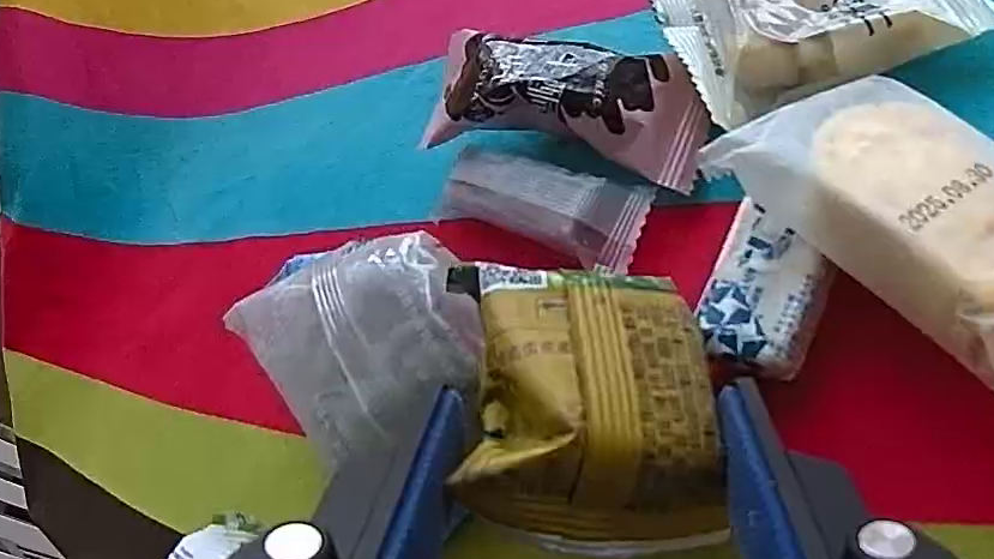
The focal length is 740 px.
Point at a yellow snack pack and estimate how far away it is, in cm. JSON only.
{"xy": [597, 403], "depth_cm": 11.8}
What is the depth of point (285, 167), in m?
0.267
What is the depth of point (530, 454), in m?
0.114
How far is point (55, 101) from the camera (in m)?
0.301
